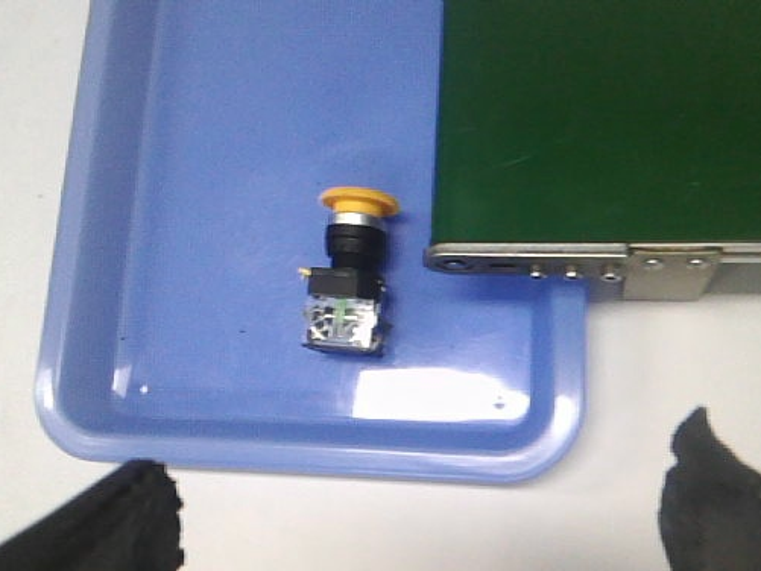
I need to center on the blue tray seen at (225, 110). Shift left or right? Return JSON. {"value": "left"}
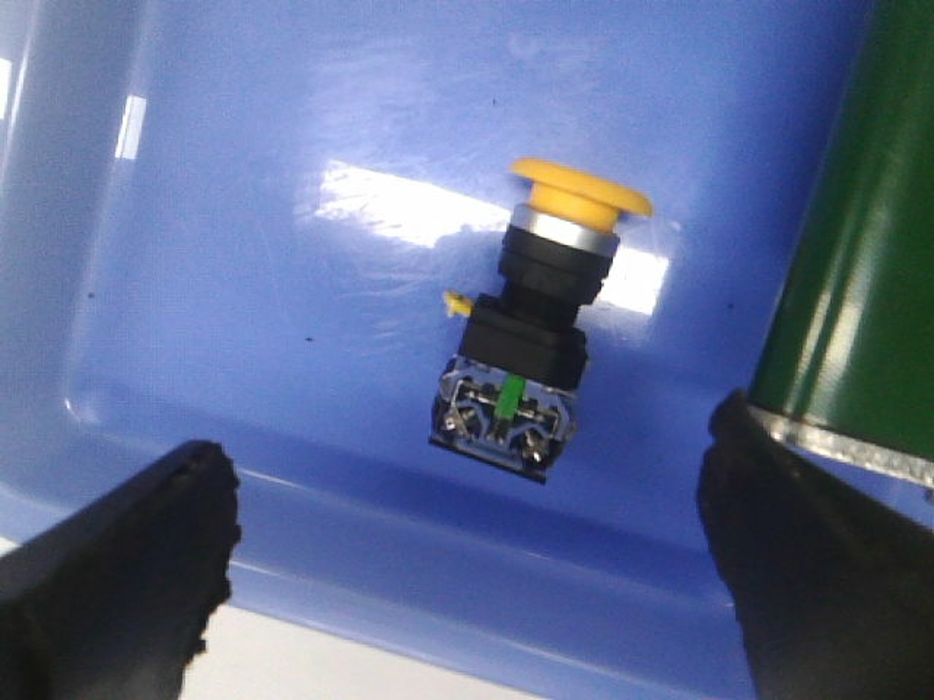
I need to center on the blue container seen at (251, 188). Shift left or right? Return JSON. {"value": "left"}
